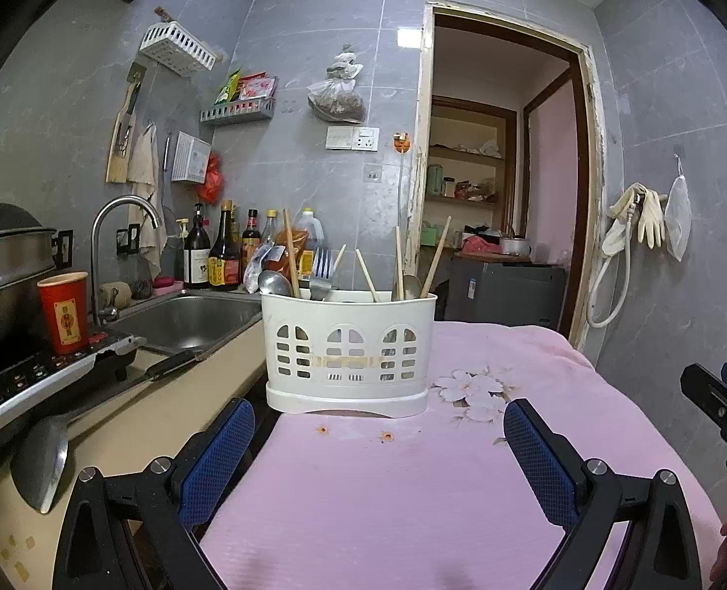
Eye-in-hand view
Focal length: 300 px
Which is nearer in depth, the point at (504, 268) or the point at (146, 436)?
Answer:
The point at (146, 436).
Tell me the depth offset from the point at (377, 342) to the point at (503, 382). In millimetres, please. No need to be exact.
Answer:
106 mm.
Estimate the camera's range to the point at (133, 311). In millimetres, please. No need to be exact.
Answer:
570 mm.
